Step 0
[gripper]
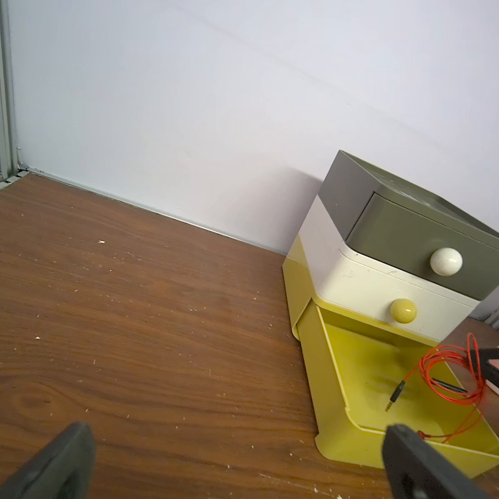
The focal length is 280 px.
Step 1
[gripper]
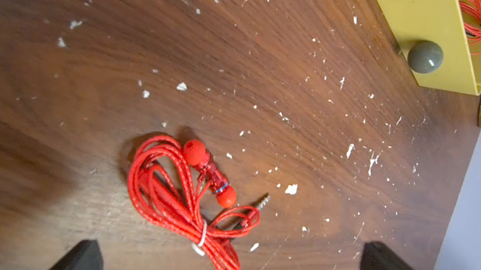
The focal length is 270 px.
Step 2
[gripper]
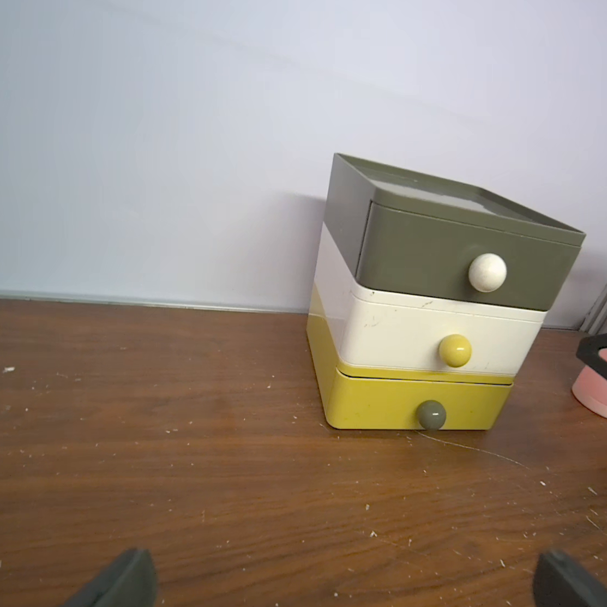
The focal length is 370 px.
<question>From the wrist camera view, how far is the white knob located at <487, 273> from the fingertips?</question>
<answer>Approx. 251 mm</answer>
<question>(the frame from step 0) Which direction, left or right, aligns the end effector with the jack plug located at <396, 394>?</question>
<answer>Right</answer>
